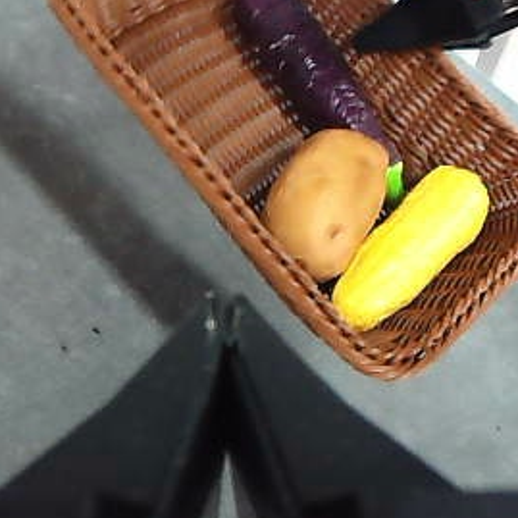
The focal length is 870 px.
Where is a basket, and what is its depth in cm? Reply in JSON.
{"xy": [155, 12], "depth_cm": 58.3}
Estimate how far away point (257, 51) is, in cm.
62.5
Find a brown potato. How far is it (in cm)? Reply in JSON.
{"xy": [326, 201], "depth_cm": 50.2}
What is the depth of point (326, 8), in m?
0.626
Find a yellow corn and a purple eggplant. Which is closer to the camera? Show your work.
Yellow corn: pixel (413, 243), depth ≈ 51.0 cm
Purple eggplant: pixel (305, 60), depth ≈ 59.3 cm
Comparison: 51.0 < 59.3
Answer: yellow corn
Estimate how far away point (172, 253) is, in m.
0.588
